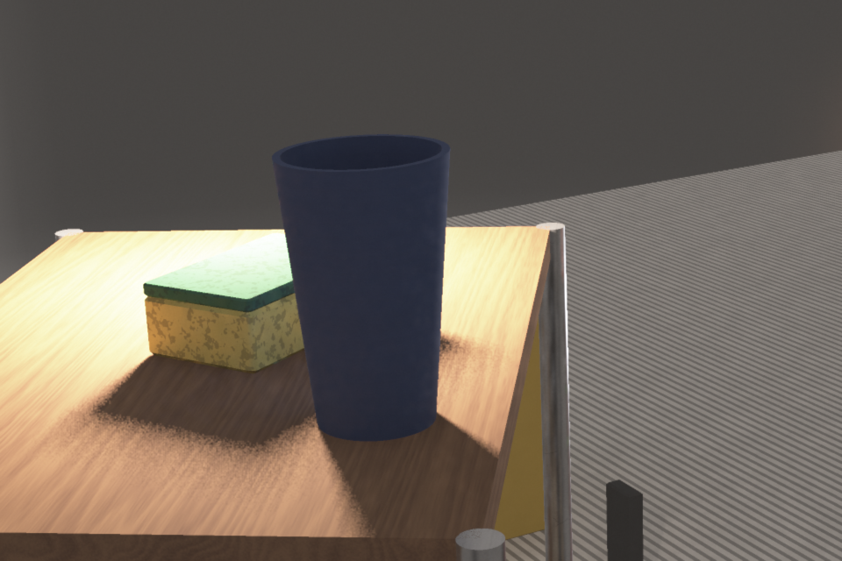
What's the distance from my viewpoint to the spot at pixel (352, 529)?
Around 53.9 cm

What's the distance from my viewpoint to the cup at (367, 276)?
Around 58.8 cm

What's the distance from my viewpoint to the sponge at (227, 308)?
Around 69.0 cm

